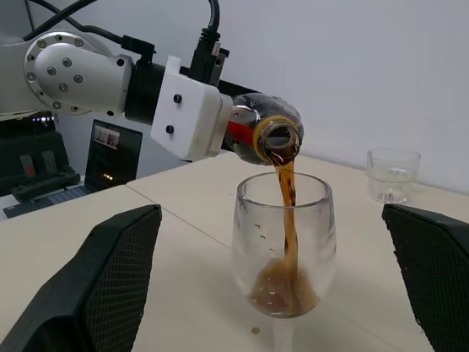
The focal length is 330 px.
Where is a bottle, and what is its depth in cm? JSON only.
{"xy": [264, 124], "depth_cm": 20.8}
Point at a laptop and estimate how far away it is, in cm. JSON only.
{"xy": [114, 144], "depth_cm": 95.1}
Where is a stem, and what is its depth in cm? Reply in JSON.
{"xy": [279, 347], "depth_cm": 28.2}
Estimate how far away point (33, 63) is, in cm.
21.1
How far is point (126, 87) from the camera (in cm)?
23.2
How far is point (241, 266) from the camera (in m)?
0.20
